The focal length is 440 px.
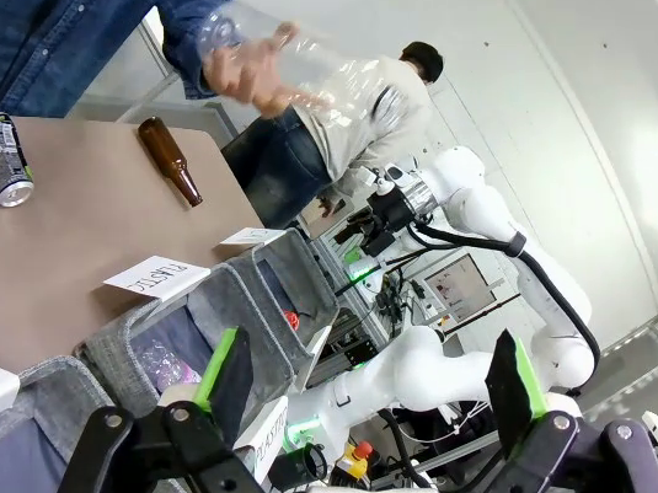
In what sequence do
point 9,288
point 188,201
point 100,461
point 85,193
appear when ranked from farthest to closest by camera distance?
point 188,201
point 85,193
point 9,288
point 100,461

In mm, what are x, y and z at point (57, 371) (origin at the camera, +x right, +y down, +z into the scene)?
(-275, 125, 379)

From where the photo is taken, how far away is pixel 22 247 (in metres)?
0.490

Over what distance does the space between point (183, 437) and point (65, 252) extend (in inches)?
22.78

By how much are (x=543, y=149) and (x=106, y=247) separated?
3588 mm

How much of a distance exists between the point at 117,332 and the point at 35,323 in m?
0.111

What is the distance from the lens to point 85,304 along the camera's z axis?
541 millimetres

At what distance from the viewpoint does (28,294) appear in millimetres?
462

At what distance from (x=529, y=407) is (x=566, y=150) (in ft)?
12.789

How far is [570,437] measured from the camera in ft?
0.281

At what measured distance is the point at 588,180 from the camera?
335.0 centimetres

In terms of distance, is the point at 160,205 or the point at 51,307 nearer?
the point at 51,307

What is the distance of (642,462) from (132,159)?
0.951 meters

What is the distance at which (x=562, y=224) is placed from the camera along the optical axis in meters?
3.450

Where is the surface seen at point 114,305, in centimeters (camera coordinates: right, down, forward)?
(-31.2, 8.5, 59.2)

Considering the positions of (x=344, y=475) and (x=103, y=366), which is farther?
(x=344, y=475)

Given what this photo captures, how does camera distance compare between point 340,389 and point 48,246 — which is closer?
point 48,246

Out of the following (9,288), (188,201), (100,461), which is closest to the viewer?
(100,461)

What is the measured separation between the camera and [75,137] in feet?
2.375

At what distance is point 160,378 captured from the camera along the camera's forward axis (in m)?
0.580

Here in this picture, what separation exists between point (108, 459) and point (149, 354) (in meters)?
0.559

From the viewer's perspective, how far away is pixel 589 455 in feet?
0.280

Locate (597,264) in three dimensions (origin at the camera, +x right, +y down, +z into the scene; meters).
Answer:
(2.370, 0.160, 3.439)
